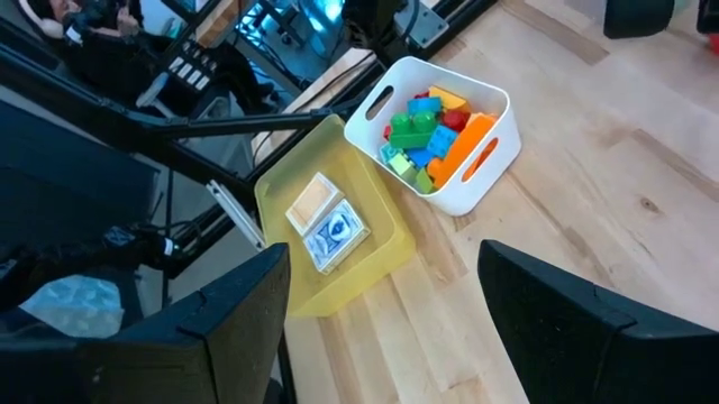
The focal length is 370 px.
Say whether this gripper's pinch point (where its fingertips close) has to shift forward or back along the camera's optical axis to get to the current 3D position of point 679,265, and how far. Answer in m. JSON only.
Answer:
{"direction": "forward", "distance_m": 0.189}

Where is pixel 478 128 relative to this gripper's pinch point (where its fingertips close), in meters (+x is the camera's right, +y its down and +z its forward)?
(0.113, -0.091, 0.265)

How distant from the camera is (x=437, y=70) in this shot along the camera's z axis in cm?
45.6

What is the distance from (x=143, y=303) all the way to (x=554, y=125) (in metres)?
2.941

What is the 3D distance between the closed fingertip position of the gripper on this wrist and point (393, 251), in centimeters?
31.8

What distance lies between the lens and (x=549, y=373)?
0.074 meters

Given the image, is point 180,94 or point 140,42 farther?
point 180,94

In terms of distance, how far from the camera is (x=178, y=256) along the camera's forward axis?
75.9 cm

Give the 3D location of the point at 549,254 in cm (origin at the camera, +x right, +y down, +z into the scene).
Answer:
(19.0, 5.4, 36.0)

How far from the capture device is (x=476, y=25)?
548mm

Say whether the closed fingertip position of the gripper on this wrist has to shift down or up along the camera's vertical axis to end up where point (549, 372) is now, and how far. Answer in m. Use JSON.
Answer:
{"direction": "down", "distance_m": 0.017}

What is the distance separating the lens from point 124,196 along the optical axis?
298.6cm

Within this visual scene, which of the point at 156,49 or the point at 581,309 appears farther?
the point at 156,49

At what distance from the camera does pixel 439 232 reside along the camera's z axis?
44.4 cm

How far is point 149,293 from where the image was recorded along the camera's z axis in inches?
104.19

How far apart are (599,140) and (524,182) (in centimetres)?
8.3

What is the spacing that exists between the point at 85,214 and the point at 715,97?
3.276 meters

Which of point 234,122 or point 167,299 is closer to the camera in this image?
point 234,122

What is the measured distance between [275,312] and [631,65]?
0.463m

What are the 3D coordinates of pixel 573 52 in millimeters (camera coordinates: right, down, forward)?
(258, -177, 434)

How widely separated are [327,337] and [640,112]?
0.436 meters

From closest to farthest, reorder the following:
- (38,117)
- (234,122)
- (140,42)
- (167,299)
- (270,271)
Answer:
1. (270,271)
2. (234,122)
3. (140,42)
4. (167,299)
5. (38,117)

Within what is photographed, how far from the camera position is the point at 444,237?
437mm

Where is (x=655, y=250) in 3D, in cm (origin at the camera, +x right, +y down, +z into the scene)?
(25.6, 4.4, 31.1)

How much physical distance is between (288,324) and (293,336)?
21 mm

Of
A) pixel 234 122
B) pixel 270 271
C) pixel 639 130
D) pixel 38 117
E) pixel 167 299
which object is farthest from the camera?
pixel 38 117

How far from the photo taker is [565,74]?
1.402 feet
